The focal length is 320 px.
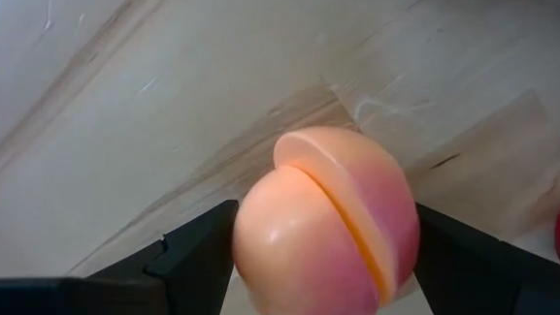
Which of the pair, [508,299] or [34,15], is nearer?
[508,299]

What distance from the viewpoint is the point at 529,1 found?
85 millimetres

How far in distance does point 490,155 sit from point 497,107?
1.6 centimetres

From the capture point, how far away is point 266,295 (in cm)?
8.3

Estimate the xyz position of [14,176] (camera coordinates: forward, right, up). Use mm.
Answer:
(131, -108, -8)

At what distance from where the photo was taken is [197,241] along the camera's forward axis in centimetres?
7.4

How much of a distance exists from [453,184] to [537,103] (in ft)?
0.113

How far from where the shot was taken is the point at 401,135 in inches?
3.99

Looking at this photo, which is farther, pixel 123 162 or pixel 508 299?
pixel 123 162

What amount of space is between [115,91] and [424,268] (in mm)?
117

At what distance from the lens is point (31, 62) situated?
0.115 meters

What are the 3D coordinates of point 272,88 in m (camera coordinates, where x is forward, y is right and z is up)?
(0.104, -0.002, 0.023)

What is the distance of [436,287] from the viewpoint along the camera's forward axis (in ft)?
0.272

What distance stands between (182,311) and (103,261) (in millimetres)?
91

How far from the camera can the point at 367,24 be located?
3.70 inches

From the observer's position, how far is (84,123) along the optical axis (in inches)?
4.66

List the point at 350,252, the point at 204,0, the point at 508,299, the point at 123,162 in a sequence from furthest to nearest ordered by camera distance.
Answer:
the point at 123,162, the point at 204,0, the point at 350,252, the point at 508,299

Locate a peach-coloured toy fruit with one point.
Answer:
(323, 225)
